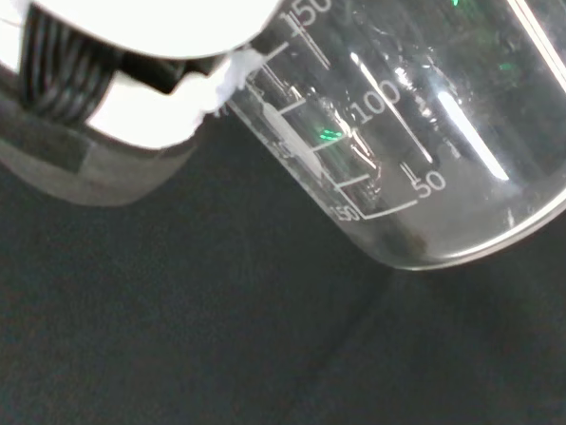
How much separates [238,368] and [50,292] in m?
0.094

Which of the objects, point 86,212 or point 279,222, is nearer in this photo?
point 86,212

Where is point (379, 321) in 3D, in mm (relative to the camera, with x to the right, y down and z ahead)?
(54, 61, 322)

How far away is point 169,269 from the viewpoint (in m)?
0.258

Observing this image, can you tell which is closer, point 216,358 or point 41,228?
point 41,228

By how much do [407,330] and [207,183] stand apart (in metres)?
0.149

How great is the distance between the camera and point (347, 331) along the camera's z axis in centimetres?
31.2

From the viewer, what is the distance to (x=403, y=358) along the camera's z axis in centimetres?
33.2

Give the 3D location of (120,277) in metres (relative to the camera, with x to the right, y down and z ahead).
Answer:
(-0.069, 0.027, 0.247)

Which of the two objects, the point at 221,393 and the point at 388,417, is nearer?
the point at 221,393

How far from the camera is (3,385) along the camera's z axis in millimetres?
226

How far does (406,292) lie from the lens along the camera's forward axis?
327 millimetres

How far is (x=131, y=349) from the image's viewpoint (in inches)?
9.91

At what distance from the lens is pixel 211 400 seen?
0.272 meters

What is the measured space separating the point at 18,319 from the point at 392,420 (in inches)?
8.19

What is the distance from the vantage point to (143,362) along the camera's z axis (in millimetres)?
254
